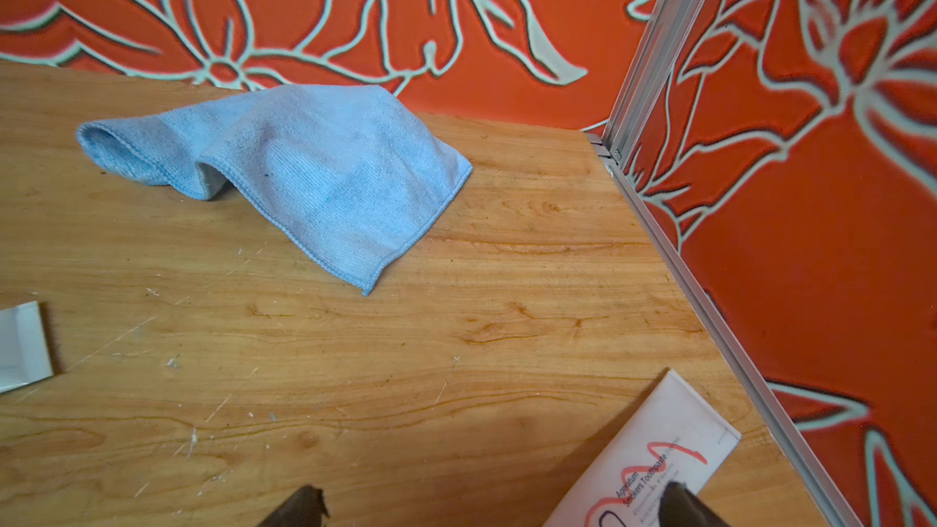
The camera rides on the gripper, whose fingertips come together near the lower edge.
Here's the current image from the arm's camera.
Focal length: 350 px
Robot, how far up or down in your own frame do you need to shift to line up with the blue cloth at (336, 163)? Reply in plain English. Answer: 2.3 in up relative to the gripper axis.
sideways offset the blue cloth at (336, 163) vs gripper
Reply in plain English. Answer: It's 4.6 in to the left.
Going 10 in along the direction the fingers point: short of the blue cloth at (336, 163) still? Answer: No
